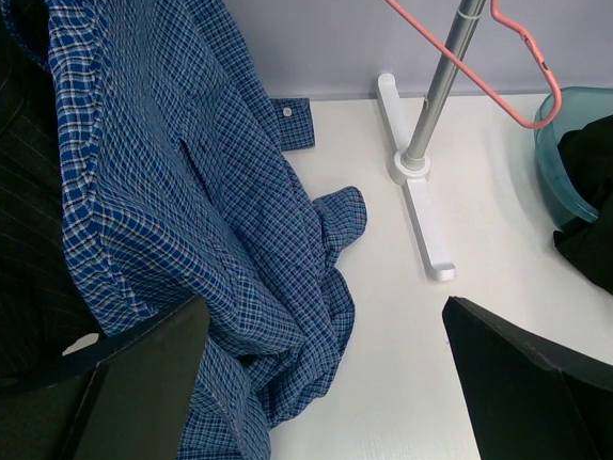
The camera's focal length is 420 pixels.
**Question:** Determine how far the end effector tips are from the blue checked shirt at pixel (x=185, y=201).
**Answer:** ~16.5 cm

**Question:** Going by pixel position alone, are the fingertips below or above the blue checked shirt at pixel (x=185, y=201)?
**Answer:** below

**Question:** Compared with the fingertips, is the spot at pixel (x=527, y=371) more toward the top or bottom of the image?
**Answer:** bottom

